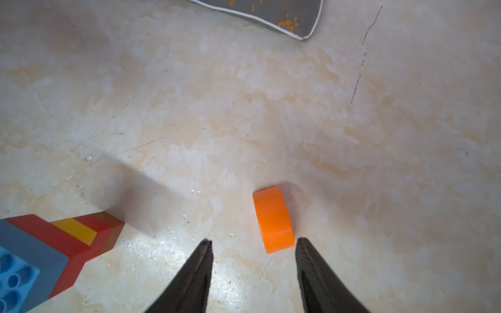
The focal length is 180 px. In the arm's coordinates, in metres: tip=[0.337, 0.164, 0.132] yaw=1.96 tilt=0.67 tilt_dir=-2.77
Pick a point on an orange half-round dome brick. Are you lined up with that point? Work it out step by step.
Orange half-round dome brick: at (274, 219)
Spot straight below the gripper: (252, 220)
Error right in the picture ≈ 0.022 m
Error up in the picture ≈ 0.006 m
Picture right, in the arm's axes = (cos(yaw), sin(yaw)) = (cos(1.96), sin(1.96)) = (-0.379, 0.925)
Picture up, in the arm's axes = (-sin(yaw), cos(yaw)) = (-0.925, -0.379)
Move = error right * picture right + error up * picture up = 0.022 * (-0.379, 0.925) + 0.006 * (-0.925, -0.379) = (-0.014, 0.018) m
New position = tip + move = (0.337, 0.164) + (-0.014, 0.018) = (0.323, 0.182) m
Length of the move = sqrt((-0.014)^2 + 0.018^2) = 0.023 m
Lined up (within 0.02 m)? 0.023 >= 0.02, so no
